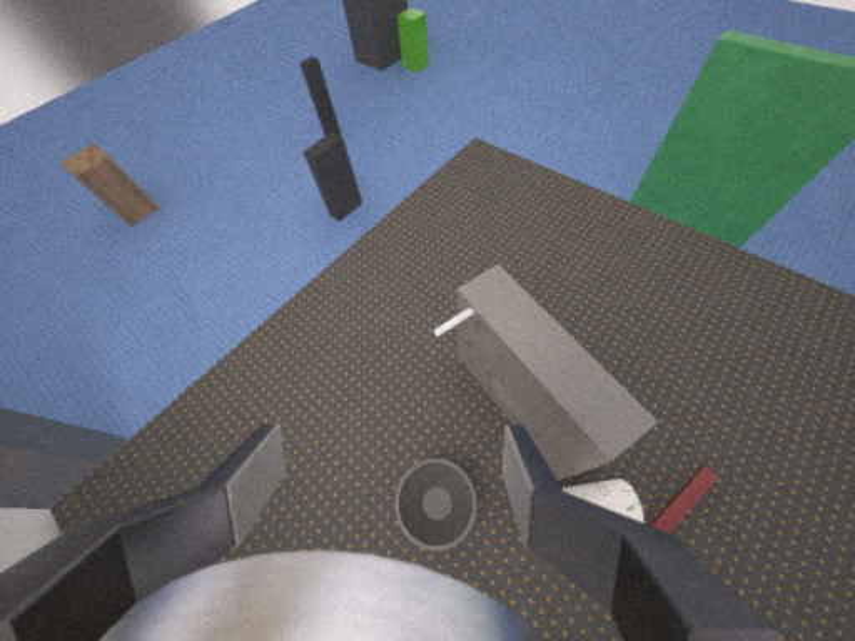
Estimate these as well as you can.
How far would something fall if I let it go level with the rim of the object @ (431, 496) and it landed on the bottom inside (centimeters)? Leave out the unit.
4.0
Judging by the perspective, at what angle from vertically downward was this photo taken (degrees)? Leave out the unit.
30
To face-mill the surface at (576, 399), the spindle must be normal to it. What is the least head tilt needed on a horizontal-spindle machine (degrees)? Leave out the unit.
90
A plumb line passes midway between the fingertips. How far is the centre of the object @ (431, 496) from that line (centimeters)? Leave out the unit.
0.7
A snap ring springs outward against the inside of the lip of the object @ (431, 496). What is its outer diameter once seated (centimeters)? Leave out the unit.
8.7
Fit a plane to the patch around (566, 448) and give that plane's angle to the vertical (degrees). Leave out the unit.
0
